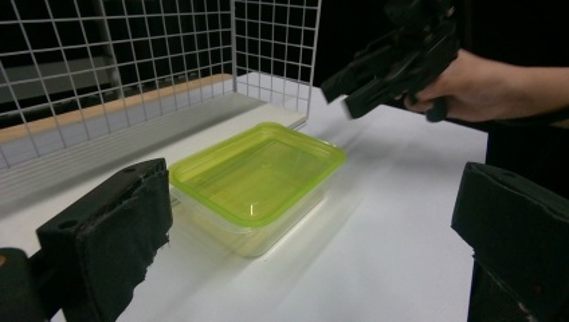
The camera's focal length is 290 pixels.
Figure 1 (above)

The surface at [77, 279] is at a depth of 5.7 cm.
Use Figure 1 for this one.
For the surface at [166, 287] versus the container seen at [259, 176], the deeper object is the container seen at [259, 176].
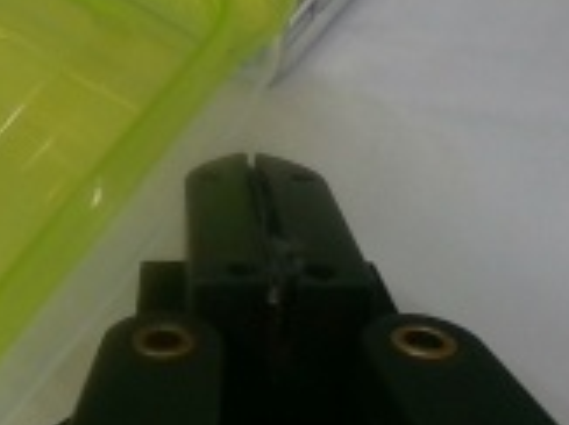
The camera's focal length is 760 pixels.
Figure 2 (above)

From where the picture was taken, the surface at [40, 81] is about 16.7 cm away.
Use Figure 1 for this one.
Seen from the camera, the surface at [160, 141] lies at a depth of 35.6 cm.
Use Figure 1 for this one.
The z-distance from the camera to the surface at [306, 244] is 24.9 cm.
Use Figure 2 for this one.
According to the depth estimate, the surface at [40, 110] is 16.4 cm from the camera.
